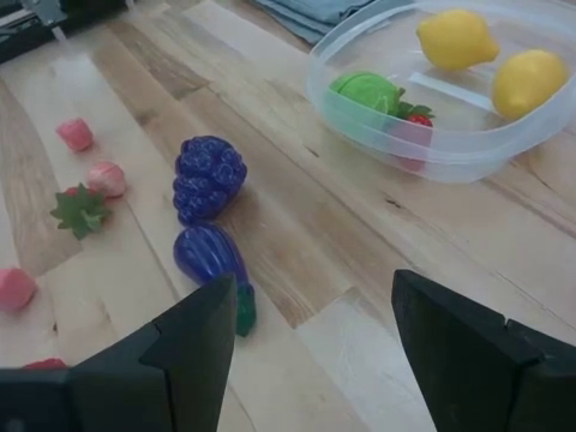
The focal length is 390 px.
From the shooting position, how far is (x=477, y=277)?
21.9 centimetres

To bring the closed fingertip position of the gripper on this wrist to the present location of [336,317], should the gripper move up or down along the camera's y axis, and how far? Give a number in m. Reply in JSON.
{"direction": "down", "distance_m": 0.038}

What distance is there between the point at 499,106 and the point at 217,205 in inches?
7.95

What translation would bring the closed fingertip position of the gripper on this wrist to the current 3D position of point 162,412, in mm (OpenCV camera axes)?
(-26, 10, -53)

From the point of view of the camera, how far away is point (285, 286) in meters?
0.236

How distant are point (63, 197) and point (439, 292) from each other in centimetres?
26.7

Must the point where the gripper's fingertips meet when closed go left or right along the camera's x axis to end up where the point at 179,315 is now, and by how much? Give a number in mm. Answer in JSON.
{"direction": "left", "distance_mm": 29}

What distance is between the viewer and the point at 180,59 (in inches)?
17.03

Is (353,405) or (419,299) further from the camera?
(353,405)

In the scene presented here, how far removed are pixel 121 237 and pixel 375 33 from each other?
265 millimetres

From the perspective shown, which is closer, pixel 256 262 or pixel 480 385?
pixel 480 385

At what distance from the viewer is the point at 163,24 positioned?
496mm

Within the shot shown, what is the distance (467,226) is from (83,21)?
22.18 inches

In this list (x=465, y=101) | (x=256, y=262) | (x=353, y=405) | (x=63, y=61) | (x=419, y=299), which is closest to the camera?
(x=419, y=299)

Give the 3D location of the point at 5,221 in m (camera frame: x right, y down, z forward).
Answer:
(-0.236, 0.005, 0.318)

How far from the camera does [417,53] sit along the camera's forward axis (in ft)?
1.149

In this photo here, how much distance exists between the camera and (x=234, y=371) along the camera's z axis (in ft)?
0.689

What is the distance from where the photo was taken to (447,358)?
78mm

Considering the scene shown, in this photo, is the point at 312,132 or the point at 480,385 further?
the point at 312,132

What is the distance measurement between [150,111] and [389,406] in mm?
330

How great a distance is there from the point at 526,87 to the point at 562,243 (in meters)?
0.101

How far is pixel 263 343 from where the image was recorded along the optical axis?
8.54 inches

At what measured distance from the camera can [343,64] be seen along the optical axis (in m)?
0.330

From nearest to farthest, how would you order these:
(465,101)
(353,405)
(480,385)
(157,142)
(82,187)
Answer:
(480,385) → (353,405) → (82,187) → (465,101) → (157,142)

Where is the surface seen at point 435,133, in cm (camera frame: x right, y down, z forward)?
(8.3, -4.6, 22.2)

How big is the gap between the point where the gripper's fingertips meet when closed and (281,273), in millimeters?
135

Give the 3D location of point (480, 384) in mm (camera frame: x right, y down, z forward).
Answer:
(33, 29, 68)
